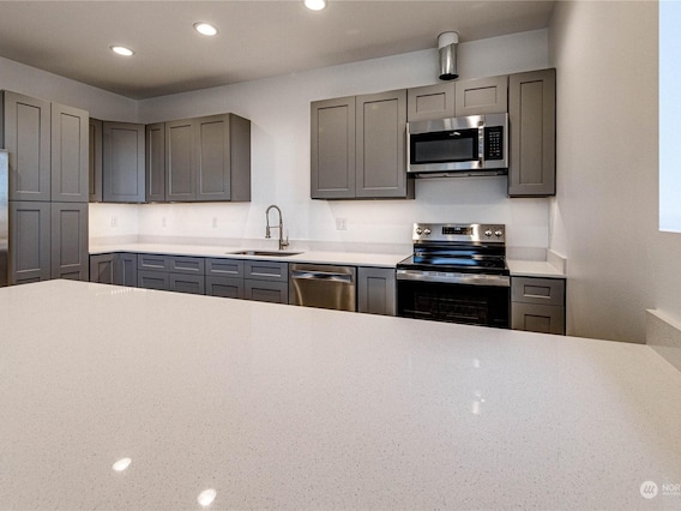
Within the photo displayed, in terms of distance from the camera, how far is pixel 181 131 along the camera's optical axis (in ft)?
12.9

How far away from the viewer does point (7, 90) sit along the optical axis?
3.32 m

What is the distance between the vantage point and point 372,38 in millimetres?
3070

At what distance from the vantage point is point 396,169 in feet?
9.95

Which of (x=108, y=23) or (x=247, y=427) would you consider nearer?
(x=247, y=427)

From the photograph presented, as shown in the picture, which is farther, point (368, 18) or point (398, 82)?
point (398, 82)

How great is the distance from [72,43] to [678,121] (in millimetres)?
3852

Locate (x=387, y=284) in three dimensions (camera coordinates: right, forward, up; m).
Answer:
(0.33, 2.84, -0.21)

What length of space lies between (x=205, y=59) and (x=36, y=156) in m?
1.55

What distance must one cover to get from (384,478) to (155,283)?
12.3 feet

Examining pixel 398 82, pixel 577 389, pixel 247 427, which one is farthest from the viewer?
pixel 398 82

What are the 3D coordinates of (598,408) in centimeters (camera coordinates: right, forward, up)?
(39, 60, -23)

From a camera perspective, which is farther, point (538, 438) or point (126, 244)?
point (126, 244)

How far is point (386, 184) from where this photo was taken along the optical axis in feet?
10.1

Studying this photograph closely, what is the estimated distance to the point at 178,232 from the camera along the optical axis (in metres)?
4.48

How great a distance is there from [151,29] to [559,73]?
109 inches

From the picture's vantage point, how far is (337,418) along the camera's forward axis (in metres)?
0.58

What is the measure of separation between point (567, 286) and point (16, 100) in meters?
4.04

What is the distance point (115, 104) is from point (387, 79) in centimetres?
296

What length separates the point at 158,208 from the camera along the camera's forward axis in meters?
4.56

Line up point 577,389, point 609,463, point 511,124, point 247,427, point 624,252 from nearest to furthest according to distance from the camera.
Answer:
point 609,463, point 247,427, point 577,389, point 624,252, point 511,124

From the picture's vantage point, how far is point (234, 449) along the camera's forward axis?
51 centimetres

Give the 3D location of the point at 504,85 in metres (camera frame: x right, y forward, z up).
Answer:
(1.09, 2.69, 1.13)
